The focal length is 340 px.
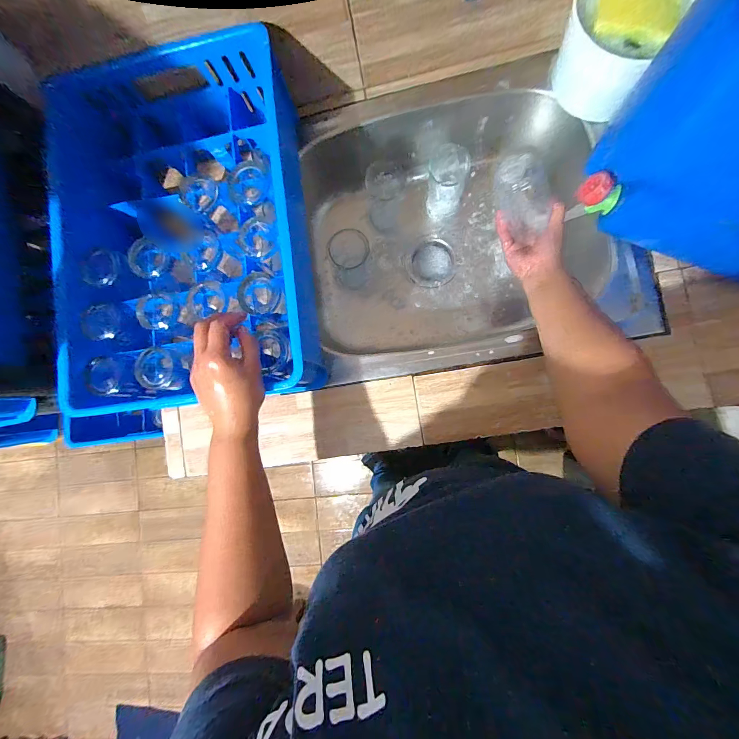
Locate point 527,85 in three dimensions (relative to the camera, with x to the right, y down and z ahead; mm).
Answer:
(257, -462, 550)

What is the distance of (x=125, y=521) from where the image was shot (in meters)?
1.62

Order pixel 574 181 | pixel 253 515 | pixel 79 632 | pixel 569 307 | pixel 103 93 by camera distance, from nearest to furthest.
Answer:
pixel 253 515
pixel 569 307
pixel 103 93
pixel 574 181
pixel 79 632

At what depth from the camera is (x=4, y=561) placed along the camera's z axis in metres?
1.69

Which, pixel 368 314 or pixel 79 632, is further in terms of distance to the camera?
pixel 79 632

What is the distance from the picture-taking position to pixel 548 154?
589mm

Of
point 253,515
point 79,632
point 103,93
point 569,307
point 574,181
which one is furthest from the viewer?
point 79,632

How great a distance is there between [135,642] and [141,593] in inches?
11.30

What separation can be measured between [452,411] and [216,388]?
33.6 cm

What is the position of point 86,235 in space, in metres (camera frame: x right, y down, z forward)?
(-0.411, -0.194, 0.492)

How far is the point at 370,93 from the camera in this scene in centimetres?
57.7

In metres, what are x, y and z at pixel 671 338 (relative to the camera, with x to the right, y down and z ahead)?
(0.440, -0.046, 0.494)

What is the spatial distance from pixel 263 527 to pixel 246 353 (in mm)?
196

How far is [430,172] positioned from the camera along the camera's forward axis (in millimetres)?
671

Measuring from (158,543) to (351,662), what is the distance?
6.171 feet

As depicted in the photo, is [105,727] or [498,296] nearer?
[498,296]

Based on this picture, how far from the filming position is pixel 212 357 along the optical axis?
14.49 inches

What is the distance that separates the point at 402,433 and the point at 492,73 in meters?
0.62

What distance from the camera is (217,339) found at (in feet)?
1.22

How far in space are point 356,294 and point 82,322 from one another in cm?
45.2

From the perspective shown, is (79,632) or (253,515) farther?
(79,632)

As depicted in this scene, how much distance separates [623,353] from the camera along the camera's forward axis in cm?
36.1

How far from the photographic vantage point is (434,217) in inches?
28.00
